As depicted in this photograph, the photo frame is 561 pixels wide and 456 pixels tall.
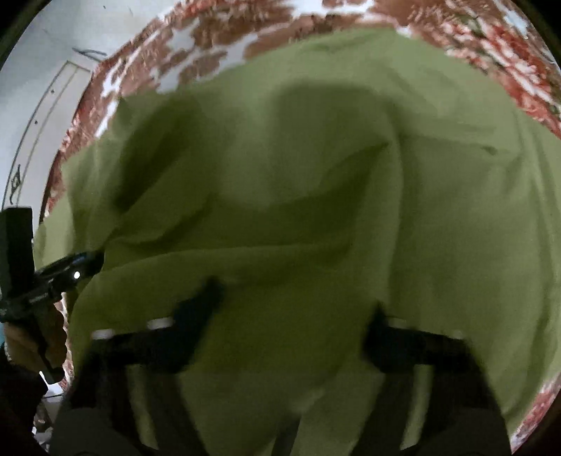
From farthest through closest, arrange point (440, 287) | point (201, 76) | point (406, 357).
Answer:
point (201, 76), point (440, 287), point (406, 357)

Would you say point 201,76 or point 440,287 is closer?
point 440,287

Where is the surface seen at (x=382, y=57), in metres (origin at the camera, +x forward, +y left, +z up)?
(0.130, -0.089, 0.150)

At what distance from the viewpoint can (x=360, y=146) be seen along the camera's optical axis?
0.423ft

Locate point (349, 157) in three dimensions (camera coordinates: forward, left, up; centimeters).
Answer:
(13.0, -4.5, 4.5)

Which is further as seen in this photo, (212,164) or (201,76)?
(201,76)

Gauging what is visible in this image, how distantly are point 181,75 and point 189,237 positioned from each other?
28.1 cm

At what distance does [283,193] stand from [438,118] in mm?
139

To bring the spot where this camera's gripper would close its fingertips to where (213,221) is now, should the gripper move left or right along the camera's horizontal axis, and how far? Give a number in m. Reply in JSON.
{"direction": "left", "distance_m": 0.048}

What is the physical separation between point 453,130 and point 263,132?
0.491ft

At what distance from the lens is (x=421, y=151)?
0.125 m

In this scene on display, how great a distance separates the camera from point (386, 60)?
0.129 meters

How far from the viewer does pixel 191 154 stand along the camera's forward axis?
0.520 ft

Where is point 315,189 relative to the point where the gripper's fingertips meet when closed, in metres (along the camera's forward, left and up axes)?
(0.004, -0.020, 0.061)

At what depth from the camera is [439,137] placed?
121 millimetres

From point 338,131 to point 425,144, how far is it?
68mm

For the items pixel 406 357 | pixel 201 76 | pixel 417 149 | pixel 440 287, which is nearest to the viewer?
pixel 406 357

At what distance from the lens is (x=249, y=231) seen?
0.454 feet

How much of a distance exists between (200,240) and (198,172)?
5.4 cm

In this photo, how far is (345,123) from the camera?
0.427 ft

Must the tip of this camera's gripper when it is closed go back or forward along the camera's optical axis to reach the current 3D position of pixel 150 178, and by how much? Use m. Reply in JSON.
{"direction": "forward", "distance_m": 0.030}

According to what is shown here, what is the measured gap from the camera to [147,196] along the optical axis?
0.153 metres

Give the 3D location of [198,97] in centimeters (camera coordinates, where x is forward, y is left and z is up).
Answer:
(16.1, 7.6, 11.9)

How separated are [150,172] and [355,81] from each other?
0.185 metres

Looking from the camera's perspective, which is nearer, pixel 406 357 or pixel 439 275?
pixel 406 357

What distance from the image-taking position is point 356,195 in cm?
12.8

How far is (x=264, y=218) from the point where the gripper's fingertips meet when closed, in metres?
0.045
